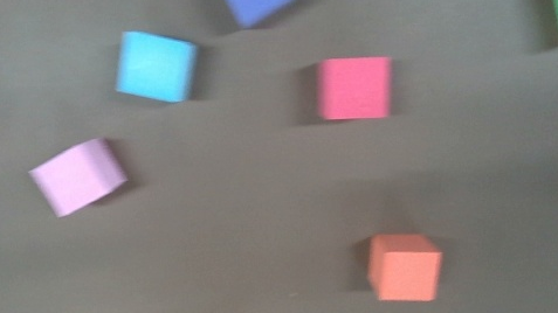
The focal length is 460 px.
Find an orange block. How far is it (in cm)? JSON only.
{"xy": [405, 259], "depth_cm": 50.4}
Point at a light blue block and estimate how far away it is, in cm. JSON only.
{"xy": [155, 69], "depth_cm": 45.7}
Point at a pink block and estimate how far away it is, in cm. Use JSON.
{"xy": [84, 172], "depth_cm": 48.8}
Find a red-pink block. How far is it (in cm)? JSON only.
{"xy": [355, 84], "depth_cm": 45.5}
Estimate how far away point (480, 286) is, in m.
0.581
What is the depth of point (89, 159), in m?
0.493
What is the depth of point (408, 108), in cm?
52.1
